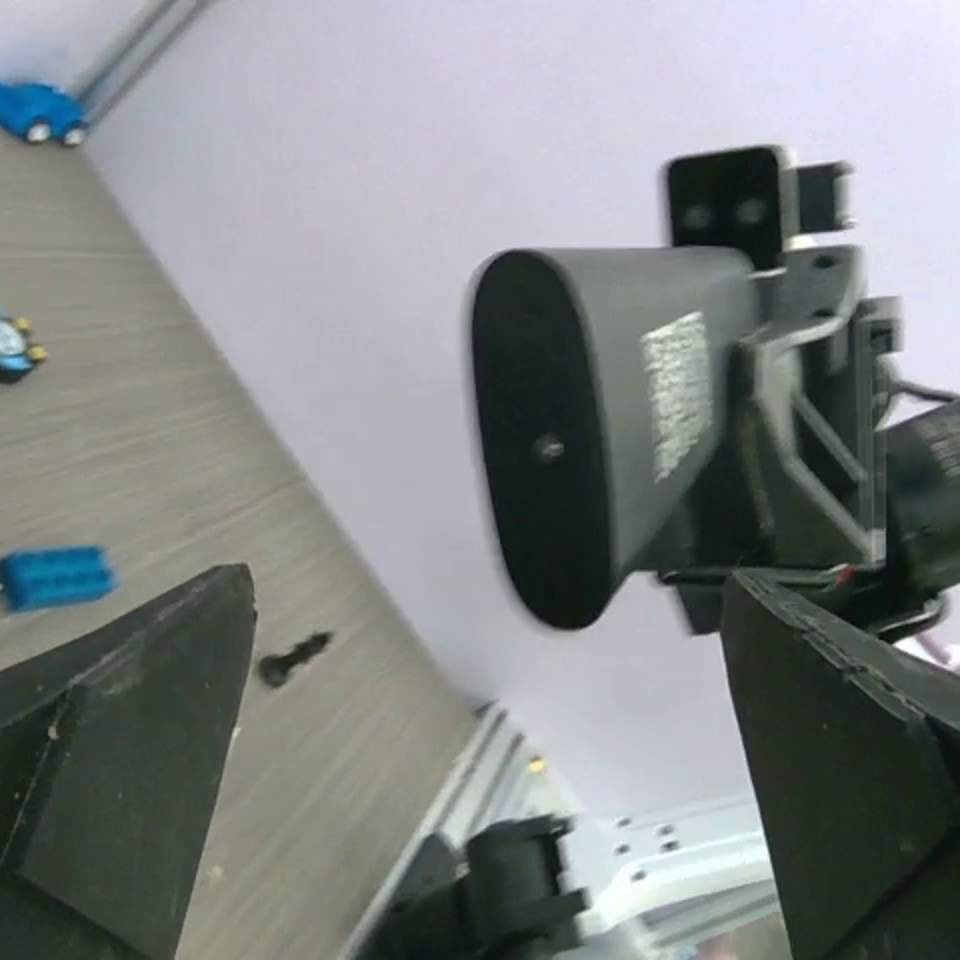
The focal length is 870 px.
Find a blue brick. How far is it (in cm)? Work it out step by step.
Position in the image: (49, 579)
Opposite edges: (0, 584), (110, 568)
Apparent size = sqrt((110 - 0)^2 + (584 - 568)^2) = 111 px
Real size ≈ 6.4 cm
Depth = focal length * real size / apparent size = 870 * 6.4 / 111 = 50.2 cm
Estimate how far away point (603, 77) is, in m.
0.726
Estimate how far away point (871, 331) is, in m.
0.249
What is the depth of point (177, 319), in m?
0.816
